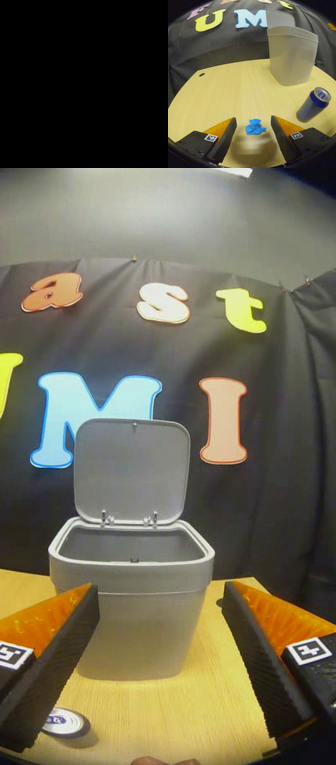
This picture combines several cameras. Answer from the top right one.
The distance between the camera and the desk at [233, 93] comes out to 32.0 centimeters.
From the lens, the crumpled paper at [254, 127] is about 17.7 centimeters away.
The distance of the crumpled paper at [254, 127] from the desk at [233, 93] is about 19.2 centimeters.
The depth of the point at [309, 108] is 14.2 centimeters.
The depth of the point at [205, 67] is 67.2 centimeters.
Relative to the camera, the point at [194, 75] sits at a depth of 55.2 centimeters.
